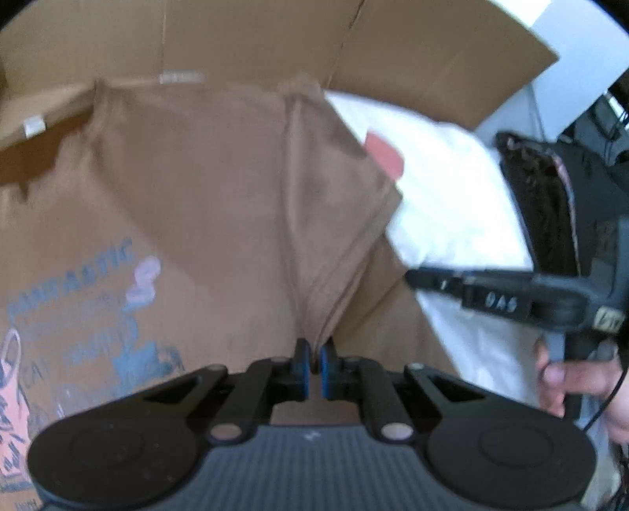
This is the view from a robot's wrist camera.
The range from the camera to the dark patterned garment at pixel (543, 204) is 265 mm.
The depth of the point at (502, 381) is 209 mm.
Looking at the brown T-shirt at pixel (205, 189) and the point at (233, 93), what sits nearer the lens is the brown T-shirt at pixel (205, 189).
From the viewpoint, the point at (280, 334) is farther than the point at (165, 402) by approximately 91 mm.
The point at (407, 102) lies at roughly 318 mm from the camera.
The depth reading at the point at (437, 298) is 214 mm.
